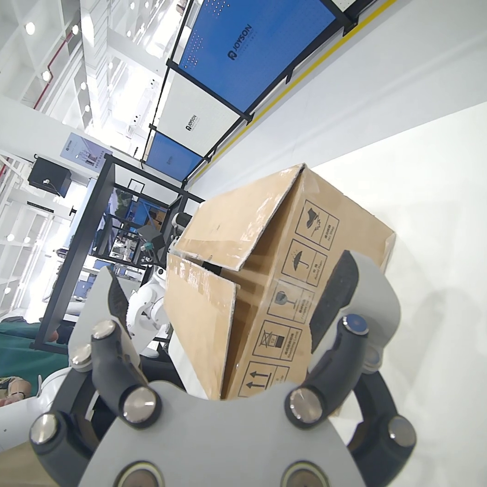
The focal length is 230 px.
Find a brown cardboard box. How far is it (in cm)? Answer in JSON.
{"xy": [278, 234], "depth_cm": 20.6}
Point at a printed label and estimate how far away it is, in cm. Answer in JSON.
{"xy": [261, 376], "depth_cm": 20.6}
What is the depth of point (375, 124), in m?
1.183
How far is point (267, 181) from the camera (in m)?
0.244
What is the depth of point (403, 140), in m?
0.302
